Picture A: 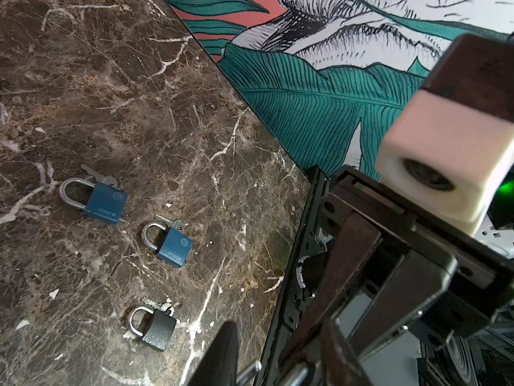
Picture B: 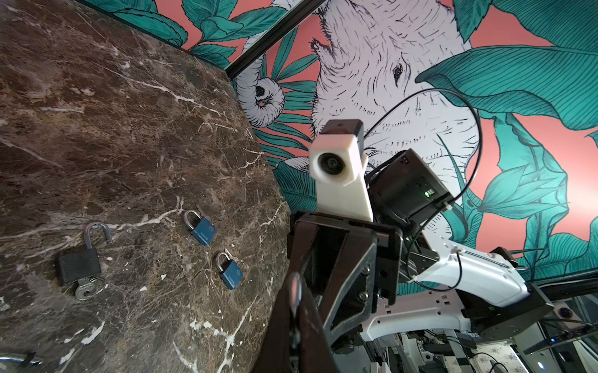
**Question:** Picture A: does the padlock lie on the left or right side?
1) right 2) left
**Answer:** 2)

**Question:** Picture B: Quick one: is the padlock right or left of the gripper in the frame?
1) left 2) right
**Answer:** 1)

